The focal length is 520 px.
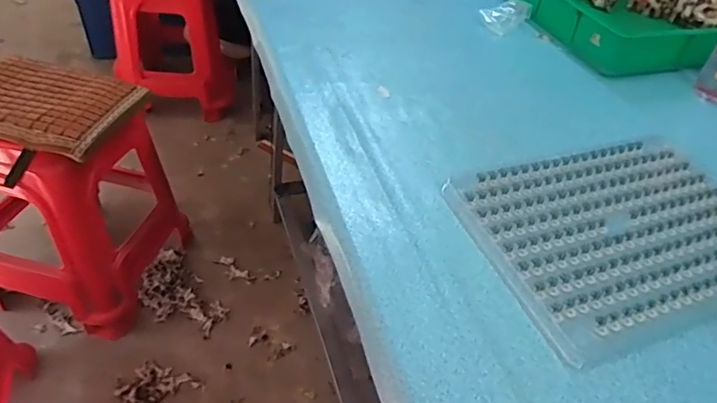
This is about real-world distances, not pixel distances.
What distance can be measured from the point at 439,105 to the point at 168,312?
91.7 cm

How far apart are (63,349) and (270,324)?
46.8 centimetres

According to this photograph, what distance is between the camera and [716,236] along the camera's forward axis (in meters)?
0.613

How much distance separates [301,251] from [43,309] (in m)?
0.646

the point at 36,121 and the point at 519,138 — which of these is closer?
the point at 519,138

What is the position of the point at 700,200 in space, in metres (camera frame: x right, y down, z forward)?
(0.440, -0.002, 0.659)

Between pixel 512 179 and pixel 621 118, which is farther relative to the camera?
pixel 621 118

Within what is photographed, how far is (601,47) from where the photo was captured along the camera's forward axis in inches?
35.13

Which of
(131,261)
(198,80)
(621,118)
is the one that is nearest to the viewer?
(621,118)

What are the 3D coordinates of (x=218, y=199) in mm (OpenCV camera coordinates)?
(-425, -7, 1607)

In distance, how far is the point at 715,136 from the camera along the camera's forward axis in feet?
2.563

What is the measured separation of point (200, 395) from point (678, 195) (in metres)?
1.040

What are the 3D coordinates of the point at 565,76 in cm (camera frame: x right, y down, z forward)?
(35.5, -21.4, 88.0)

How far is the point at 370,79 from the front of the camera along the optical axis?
2.661 ft

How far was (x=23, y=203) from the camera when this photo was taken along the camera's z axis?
139.1 cm

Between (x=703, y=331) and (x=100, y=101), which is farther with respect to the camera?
(x=100, y=101)

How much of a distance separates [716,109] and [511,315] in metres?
0.619

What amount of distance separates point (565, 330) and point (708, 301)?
0.577 feet

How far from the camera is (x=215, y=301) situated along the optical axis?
1369 millimetres

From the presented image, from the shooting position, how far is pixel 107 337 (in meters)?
1.280

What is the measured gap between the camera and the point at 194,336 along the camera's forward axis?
1.304 metres

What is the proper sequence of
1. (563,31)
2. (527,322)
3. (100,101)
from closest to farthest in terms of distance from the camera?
(527,322)
(563,31)
(100,101)

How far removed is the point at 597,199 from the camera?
642 mm
